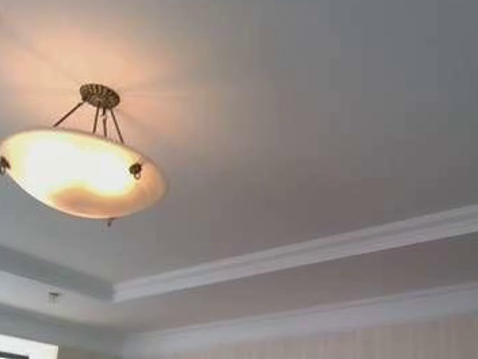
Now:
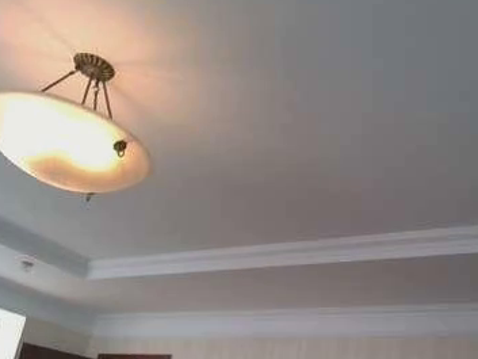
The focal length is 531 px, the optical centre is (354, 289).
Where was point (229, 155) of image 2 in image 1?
[237, 164]
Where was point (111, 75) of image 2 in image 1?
[117, 101]
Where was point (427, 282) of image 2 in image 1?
[444, 264]
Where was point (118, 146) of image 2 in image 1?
[134, 170]
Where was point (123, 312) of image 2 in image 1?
[151, 330]
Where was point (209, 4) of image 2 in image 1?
[203, 21]
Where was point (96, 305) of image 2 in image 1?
[124, 326]
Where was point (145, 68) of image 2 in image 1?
[148, 90]
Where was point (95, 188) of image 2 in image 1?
[115, 213]
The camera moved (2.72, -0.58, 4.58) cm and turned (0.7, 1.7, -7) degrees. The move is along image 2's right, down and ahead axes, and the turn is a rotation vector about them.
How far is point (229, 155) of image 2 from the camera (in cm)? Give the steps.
Same point in image 1: (237, 164)
Lens distortion: small
Without the rotation = (237, 164) rotated by (-0.7, -1.7, 7) degrees = (237, 156)
Parallax in x = 237 - 229 = 8 px, too small to triangulate
Depth by eye ≈ 249.0 cm
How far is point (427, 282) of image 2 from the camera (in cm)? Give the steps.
Same point in image 1: (444, 264)
Lens distortion: small
Without the rotation = (444, 264) rotated by (-0.7, -1.7, 7) degrees = (430, 281)
Parallax in x = 430 - 427 = 3 px, too small to triangulate
Depth by eye ≈ 349.3 cm
